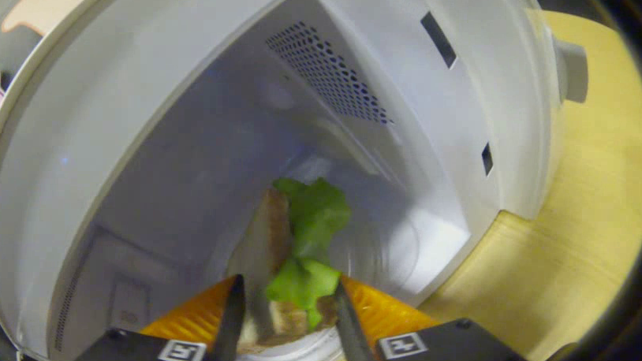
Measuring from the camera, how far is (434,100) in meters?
0.078

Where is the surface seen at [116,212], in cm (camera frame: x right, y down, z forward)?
(-20.9, 4.1, 19.6)

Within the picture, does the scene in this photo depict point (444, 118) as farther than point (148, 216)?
No

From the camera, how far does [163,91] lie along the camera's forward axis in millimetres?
41

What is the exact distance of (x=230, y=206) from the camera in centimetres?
28.0

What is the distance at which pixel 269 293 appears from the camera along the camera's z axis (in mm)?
101

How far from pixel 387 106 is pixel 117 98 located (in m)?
0.081

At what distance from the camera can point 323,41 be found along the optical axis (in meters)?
0.067

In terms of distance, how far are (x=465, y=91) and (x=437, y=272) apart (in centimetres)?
12.8

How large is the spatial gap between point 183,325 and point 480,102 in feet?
0.529

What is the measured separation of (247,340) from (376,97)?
14.0 centimetres

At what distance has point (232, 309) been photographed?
9.5 centimetres

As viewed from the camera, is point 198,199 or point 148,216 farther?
point 198,199

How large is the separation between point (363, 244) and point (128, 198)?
9.28 inches

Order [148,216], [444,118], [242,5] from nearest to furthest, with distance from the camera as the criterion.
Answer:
1. [242,5]
2. [444,118]
3. [148,216]

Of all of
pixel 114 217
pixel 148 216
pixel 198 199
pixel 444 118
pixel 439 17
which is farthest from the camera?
pixel 198 199

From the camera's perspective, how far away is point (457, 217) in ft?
0.434

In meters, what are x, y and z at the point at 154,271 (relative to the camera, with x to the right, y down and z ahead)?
(-0.183, 0.122, 0.224)

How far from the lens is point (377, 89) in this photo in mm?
77

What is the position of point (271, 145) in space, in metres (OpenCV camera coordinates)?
(-0.055, -0.045, 0.277)

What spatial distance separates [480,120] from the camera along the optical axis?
0.317ft

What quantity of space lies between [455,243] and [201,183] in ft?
0.845

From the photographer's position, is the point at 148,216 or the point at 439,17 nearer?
the point at 439,17
